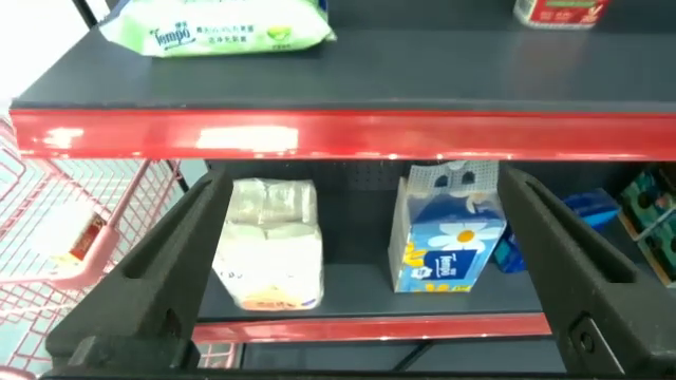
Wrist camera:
[request] Seen from the camera, which is farther off, the spot at [23, 16] or the spot at [337, 306]?
[reply] spot at [23, 16]
[request] Seen from the camera, which is farther off, the spot at [442, 314] or the spot at [617, 229]?
[reply] spot at [617, 229]
[request] Seen from the camera, which is farther off, the spot at [377, 295] or the spot at [316, 152]?
[reply] spot at [377, 295]
[request] Find the depth of the spot at [162, 174]. (in mm)
[reply] 622
